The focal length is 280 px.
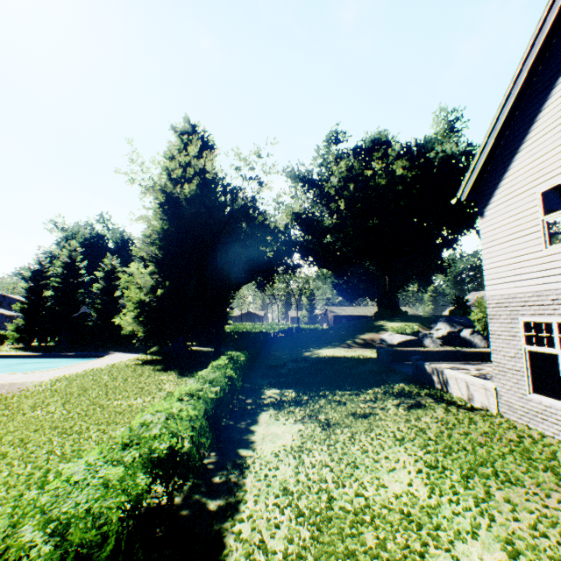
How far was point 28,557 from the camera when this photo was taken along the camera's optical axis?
2736 mm

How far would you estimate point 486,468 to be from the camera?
17.7ft

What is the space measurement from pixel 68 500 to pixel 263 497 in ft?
12.7

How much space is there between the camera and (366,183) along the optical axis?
144 feet

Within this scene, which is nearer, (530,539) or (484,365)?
(530,539)

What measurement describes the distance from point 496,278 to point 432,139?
120 ft

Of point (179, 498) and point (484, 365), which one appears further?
point (484, 365)

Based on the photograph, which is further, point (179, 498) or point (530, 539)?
point (179, 498)

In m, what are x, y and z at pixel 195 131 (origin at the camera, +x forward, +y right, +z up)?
(29.98, -9.14, 15.98)

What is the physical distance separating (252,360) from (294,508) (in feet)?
51.7

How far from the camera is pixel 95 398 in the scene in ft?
43.6

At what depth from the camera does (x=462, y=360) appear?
18.2 metres

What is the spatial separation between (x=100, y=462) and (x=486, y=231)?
1108cm

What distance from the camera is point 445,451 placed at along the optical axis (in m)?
6.12

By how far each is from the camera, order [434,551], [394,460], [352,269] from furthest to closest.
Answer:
[352,269]
[394,460]
[434,551]

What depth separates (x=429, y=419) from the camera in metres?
8.16

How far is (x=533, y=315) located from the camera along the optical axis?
723 cm

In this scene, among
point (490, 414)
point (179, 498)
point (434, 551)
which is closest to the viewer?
point (434, 551)

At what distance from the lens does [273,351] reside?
31.6m

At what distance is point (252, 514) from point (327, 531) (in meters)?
1.41

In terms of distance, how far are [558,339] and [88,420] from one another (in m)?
14.6

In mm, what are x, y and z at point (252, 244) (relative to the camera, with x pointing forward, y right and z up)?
(27594, -2716, 3579)

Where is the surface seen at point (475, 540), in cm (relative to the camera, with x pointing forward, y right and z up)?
(399, 278, -370)
